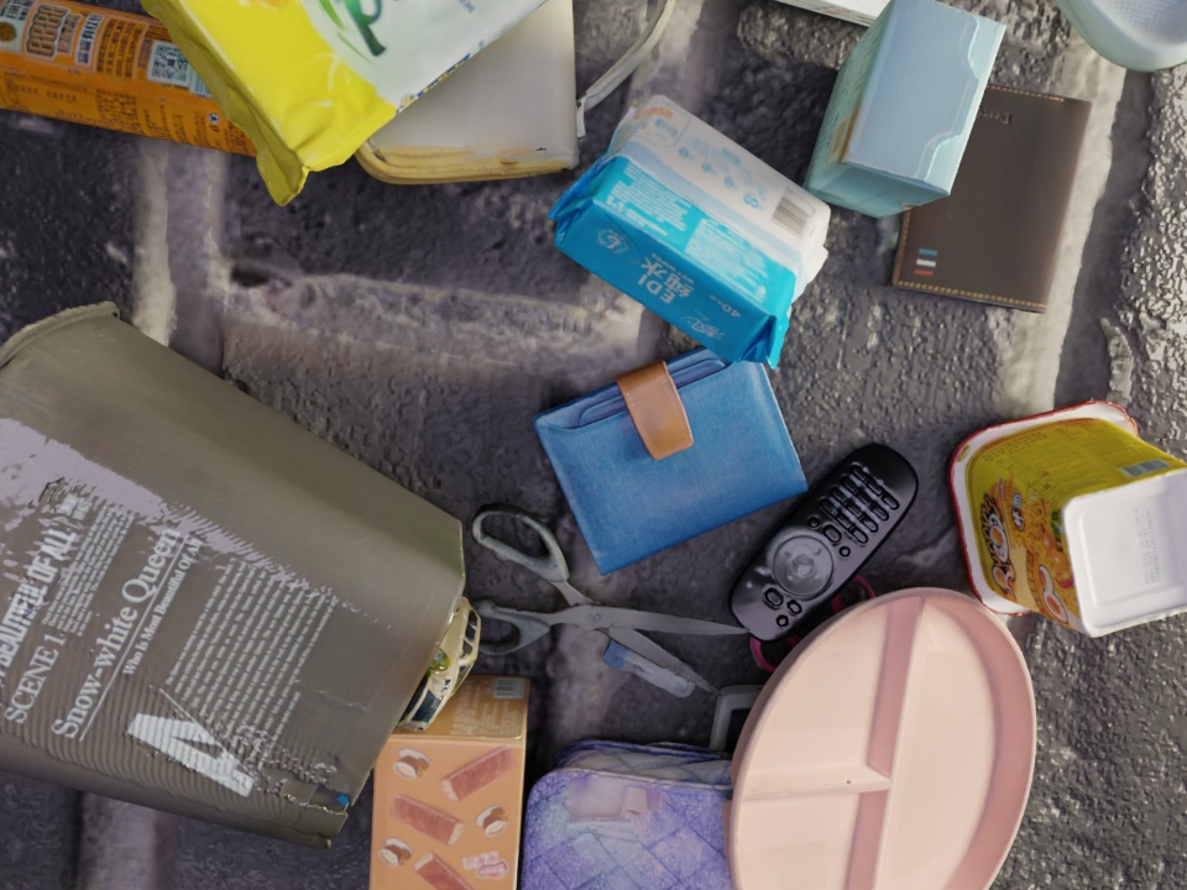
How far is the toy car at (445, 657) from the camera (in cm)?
60.3
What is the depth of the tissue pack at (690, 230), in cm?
59.5
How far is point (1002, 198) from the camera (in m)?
0.633
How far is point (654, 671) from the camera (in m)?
0.656
